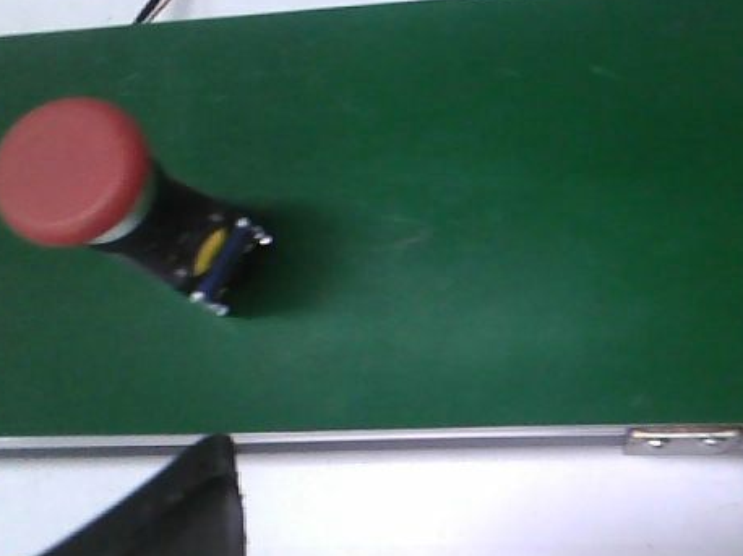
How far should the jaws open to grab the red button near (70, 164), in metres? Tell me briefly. About 0.036 metres, judging by the image.
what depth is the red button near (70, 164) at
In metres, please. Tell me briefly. Roughly 0.186 metres from the viewpoint.
